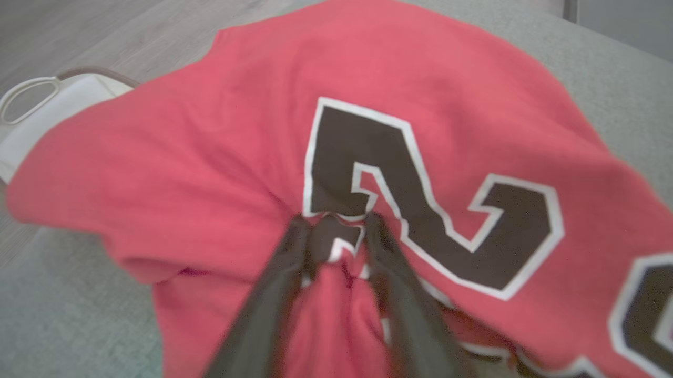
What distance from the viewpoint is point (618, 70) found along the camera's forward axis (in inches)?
6.64

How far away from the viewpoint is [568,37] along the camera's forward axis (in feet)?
0.589

